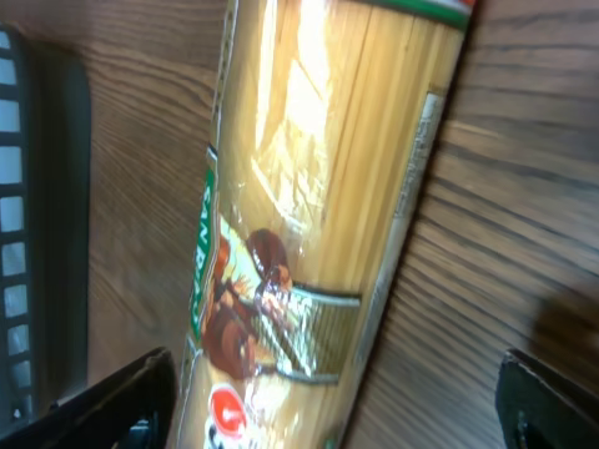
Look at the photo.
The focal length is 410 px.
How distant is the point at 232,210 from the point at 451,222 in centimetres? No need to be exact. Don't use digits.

seven centimetres

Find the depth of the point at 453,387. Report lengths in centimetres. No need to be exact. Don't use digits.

twelve centimetres

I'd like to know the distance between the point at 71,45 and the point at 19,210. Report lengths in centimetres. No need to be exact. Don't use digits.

fourteen centimetres

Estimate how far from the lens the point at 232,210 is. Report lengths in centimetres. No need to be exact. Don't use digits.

thirteen centimetres

